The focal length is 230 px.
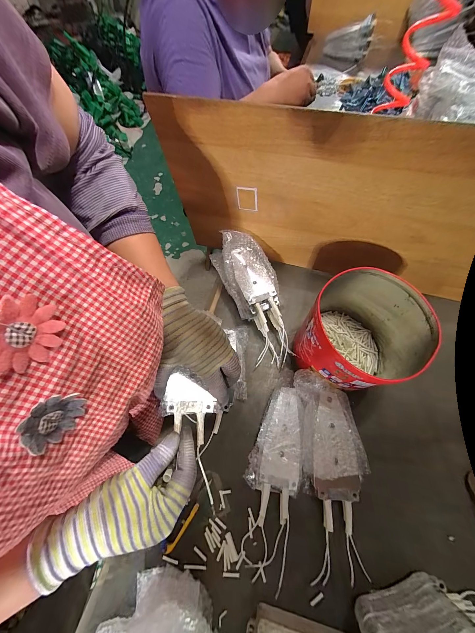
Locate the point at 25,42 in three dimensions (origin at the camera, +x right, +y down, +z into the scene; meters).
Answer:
(-0.148, -0.191, 0.158)

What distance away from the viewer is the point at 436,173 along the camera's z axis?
276mm

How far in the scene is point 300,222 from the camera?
1.329 ft

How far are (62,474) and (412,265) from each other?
543 mm

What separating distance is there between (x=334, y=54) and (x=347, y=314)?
1151 millimetres

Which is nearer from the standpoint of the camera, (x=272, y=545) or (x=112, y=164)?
(x=112, y=164)

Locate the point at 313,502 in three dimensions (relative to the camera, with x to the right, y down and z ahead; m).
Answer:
(0.111, 0.272, 0.330)

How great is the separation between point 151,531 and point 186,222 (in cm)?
170.0

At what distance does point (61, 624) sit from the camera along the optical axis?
805mm

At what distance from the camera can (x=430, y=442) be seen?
349mm

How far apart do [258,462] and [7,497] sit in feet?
0.963

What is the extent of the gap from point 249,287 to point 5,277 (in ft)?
1.128

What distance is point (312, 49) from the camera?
3.251 feet

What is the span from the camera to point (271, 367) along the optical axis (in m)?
0.419

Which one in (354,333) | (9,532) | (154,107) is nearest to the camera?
(9,532)

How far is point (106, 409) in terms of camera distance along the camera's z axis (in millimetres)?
165

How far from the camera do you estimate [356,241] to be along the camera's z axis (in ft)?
1.314

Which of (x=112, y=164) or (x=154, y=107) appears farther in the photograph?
(x=154, y=107)

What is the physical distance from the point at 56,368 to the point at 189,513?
328mm

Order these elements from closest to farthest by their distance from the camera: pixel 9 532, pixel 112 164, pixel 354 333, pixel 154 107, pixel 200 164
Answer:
pixel 9 532, pixel 112 164, pixel 154 107, pixel 200 164, pixel 354 333

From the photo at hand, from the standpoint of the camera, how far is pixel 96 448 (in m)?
0.168

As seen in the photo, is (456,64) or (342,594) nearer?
(342,594)

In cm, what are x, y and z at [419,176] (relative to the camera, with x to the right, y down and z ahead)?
(22.9, -17.5, 28.4)
